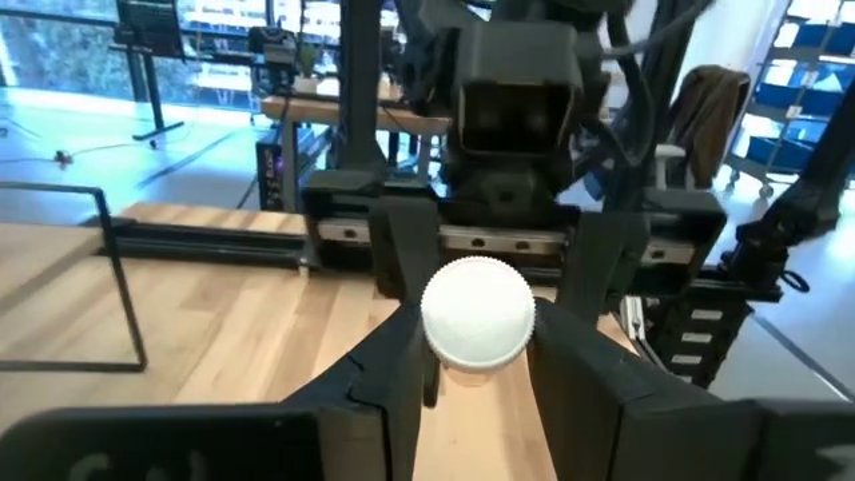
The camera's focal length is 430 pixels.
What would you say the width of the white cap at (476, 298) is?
26 millimeters
